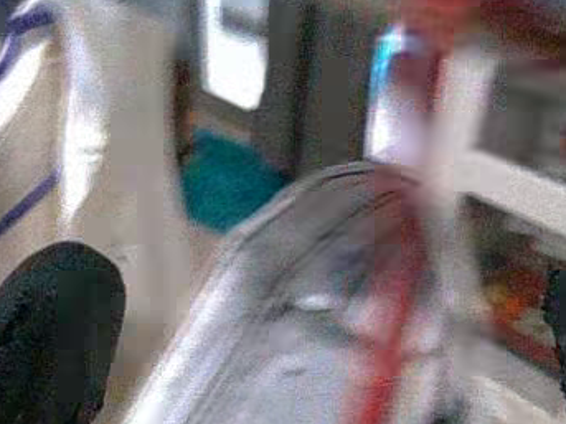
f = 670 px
**Estimate the distance from the camera to the spot at (x=111, y=14).
1. 90 mm
2. 179 mm
3. 355 mm**
3

**Estimate the distance from the camera to the spot at (x=515, y=235).
1. 946 mm
2. 1860 mm**
1

**Estimate the distance from the camera to the spot at (x=514, y=258).
1. 2101 mm
2. 956 mm**
2

